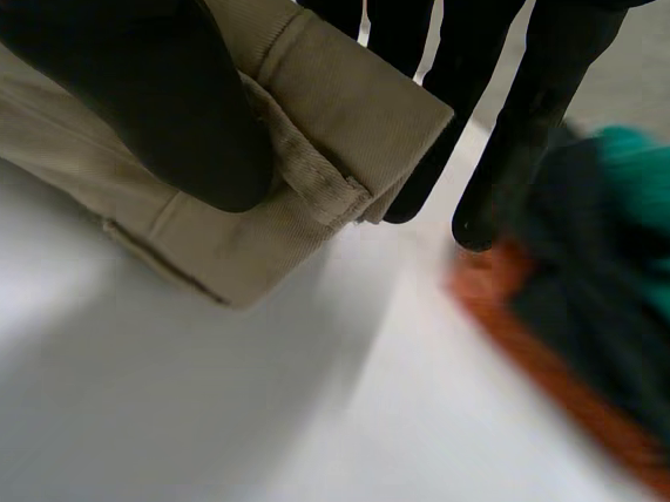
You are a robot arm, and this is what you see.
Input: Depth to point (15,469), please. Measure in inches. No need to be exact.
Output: 5 in
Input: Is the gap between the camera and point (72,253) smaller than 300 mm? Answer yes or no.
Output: yes
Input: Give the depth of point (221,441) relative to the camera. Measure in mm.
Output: 157 mm
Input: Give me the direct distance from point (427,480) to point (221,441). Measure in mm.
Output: 91 mm
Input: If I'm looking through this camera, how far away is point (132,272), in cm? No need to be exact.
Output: 18 cm
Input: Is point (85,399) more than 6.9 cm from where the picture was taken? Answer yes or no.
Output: yes
